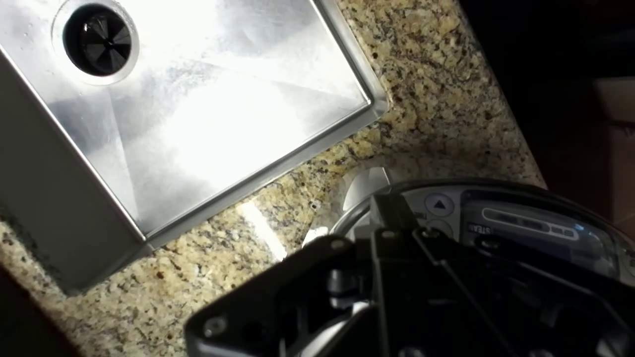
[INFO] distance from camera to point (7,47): 47 cm.
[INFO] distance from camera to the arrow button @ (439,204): 19 cm.
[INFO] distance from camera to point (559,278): 10 cm.
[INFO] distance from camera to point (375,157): 34 cm.
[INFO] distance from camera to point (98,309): 38 cm.
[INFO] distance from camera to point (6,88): 46 cm.
